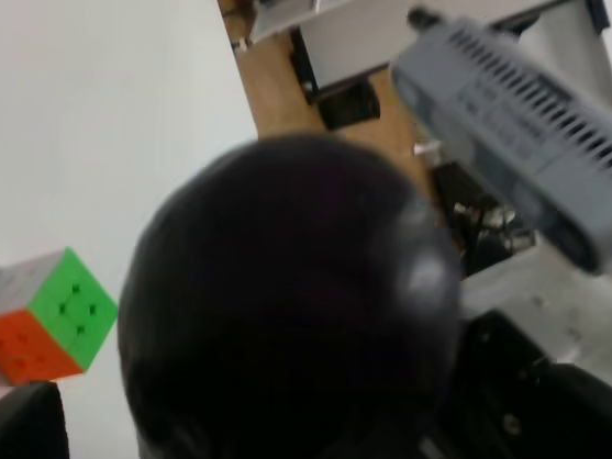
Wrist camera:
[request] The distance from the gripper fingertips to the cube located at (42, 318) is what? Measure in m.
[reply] 0.275
